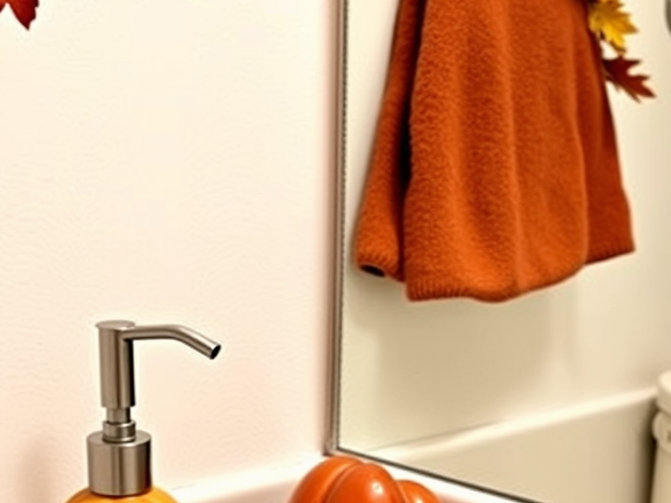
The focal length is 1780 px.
the stainless steel pump @ (119, 401) z distance from camera (cm) ... 79.6
pixel (465, 114) camera distance (cm) ... 97.9
depth at pixel (71, 11) (cm) ... 82.6
pixel (46, 184) distance to camera (cm) ... 83.3
depth reading for pixel (255, 379) (cm) ... 94.3
real distance the stainless steel pump @ (119, 401) to pixel (255, 379) (cm) ... 16.0
Distance (pixel (46, 184), pixel (71, 11)) (cm) ... 8.1
